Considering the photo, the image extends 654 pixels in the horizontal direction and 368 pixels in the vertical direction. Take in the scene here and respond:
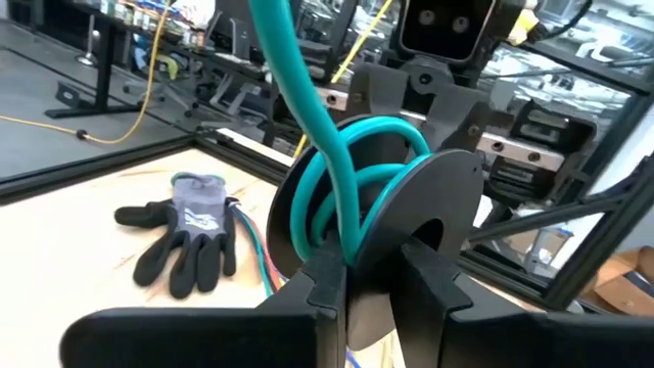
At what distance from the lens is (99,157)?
46.1 cm

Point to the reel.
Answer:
(448, 188)

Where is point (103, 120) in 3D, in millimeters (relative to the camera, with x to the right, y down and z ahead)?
(-1808, -536, 2616)

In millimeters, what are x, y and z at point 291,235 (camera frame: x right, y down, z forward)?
(-12, 15, 100)

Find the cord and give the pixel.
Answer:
(281, 41)

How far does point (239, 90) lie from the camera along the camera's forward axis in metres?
2.96

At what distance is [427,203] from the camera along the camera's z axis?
0.311 ft

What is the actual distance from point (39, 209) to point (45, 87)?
327.9 centimetres

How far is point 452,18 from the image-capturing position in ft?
0.58

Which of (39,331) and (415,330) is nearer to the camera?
(415,330)

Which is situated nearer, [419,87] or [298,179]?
[298,179]

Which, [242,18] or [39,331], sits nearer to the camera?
[39,331]

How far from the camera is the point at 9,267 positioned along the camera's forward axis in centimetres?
28.6

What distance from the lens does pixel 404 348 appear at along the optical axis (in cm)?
8.2

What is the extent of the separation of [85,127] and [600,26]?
436.3cm

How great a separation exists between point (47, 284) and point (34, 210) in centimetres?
11.7

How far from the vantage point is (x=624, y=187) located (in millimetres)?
510

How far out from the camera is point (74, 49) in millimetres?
3894

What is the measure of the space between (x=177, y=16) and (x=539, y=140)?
2.45 meters
